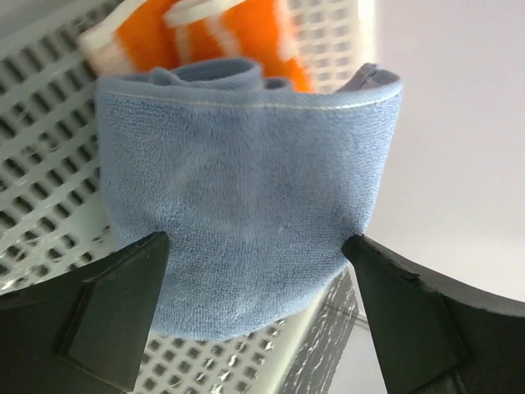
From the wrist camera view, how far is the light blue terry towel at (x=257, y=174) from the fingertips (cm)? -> That's about 3.4 centimeters.
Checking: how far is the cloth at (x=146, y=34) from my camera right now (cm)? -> It's roughly 17.0 centimeters from the lens.
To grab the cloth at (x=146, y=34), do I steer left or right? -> Left, no doubt.
